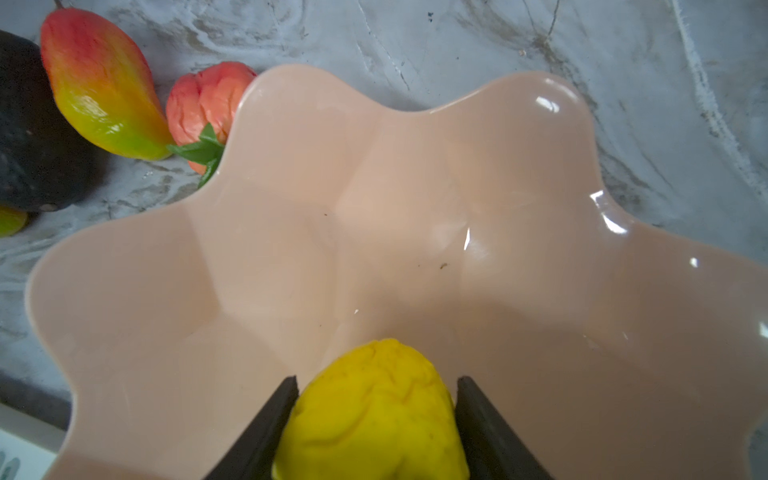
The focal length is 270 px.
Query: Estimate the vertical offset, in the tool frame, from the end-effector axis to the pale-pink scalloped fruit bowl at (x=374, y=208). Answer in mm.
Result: 41 millimetres up
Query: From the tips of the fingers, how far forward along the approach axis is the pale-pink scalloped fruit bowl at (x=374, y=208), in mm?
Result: roughly 59 millimetres
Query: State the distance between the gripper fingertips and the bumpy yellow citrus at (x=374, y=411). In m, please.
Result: roughly 0.022 metres
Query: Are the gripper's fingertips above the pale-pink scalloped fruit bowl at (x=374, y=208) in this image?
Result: no
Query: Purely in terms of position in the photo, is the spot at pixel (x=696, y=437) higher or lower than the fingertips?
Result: lower
